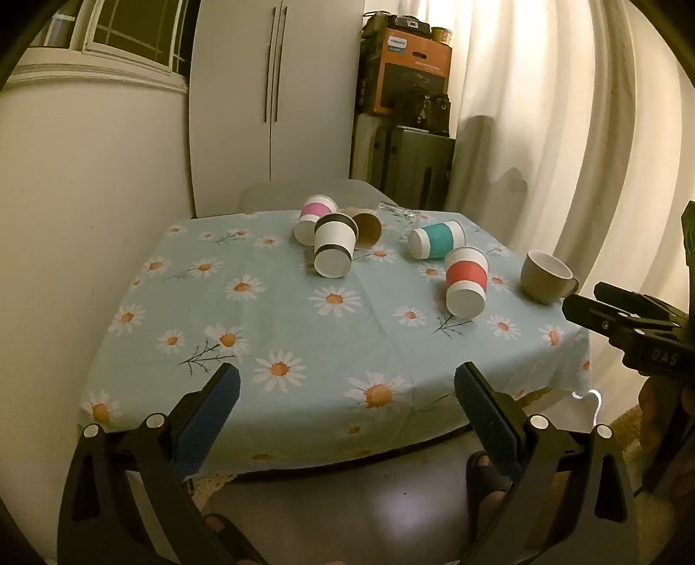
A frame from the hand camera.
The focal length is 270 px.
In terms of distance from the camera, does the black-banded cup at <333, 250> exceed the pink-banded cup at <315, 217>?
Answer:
nope
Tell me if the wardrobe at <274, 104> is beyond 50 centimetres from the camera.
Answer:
yep
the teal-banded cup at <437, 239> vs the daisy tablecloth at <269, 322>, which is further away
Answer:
the teal-banded cup
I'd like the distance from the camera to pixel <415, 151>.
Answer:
approx. 112.2 centimetres
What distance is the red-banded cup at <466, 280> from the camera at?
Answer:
approx. 32.8 centimetres
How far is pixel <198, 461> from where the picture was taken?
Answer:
approx. 6.6 centimetres
